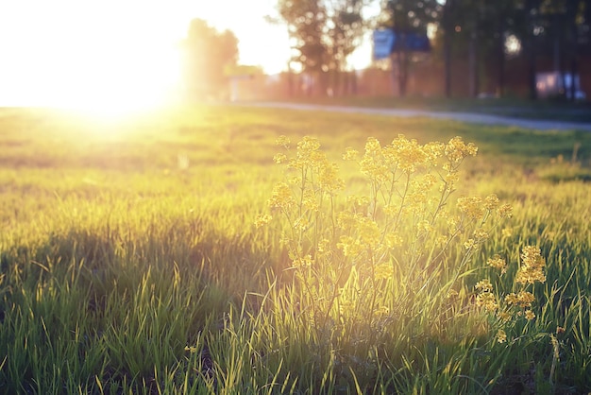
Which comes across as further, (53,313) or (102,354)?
(53,313)

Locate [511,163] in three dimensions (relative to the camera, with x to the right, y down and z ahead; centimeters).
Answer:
(310, -48, 832)

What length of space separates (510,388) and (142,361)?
1.30 meters

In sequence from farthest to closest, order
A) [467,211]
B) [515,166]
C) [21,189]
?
[515,166]
[21,189]
[467,211]

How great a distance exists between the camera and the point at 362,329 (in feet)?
6.74

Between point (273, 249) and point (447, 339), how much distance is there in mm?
1251

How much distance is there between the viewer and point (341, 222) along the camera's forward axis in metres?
1.76

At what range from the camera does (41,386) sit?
202 centimetres

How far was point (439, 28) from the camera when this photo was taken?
35906 mm

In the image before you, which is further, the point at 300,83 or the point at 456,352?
the point at 300,83

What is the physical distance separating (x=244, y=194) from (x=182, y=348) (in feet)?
9.09

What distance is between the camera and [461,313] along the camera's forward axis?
2379 mm

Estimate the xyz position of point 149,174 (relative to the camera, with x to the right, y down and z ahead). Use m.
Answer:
(-1.86, -0.29, 7.36)

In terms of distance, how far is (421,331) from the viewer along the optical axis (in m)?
2.04

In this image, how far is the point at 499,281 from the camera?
266 centimetres

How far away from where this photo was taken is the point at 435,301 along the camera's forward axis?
2.28 metres

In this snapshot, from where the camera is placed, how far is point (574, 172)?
674 cm

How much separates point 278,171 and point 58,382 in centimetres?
558

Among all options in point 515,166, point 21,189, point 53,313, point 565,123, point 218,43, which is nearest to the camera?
point 53,313

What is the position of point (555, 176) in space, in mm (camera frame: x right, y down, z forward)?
(2984, -244, 6641)

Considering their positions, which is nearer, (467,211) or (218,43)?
(467,211)

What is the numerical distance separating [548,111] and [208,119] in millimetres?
13441

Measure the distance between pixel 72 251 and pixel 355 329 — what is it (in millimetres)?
1884
